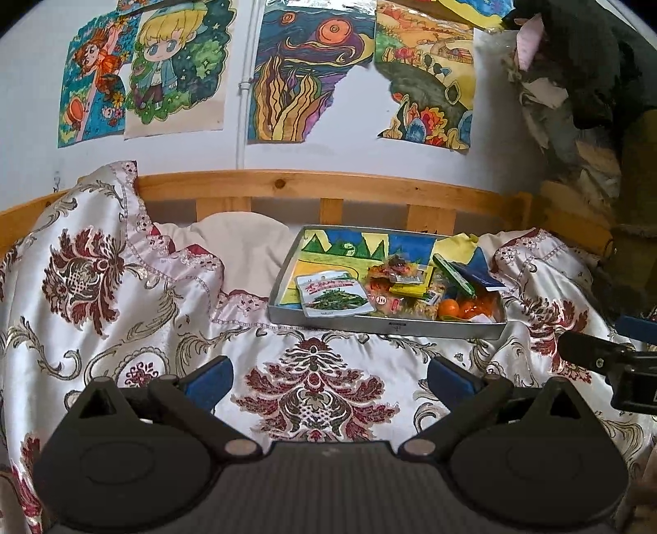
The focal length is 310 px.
> Judge whether the wooden bed rail located at (312, 185) lies more than 100cm away from the camera. Answer yes or no.
no
> Judge whether the grey metal tray located at (386, 325) lies more than 20cm away from the camera. Answer yes or no.
yes
> Judge whether the green stick pack located at (454, 273) lies more than 78cm away from the camera. Answer yes or no.
no
> Judge whether the dark blue packet located at (481, 278) lies more than 100cm away from the camera. Answer yes or no.
no
> Judge whether the small orange fruit located at (449, 308) lies more than 20cm away from the camera. Answer yes or no.
yes
> Judge whether pixel (426, 409) lies more than 57cm away from the camera. Answer yes or no.
no
> Please tell me the depth of pixel (201, 258) as seen from the camera.
45.0cm from the camera.
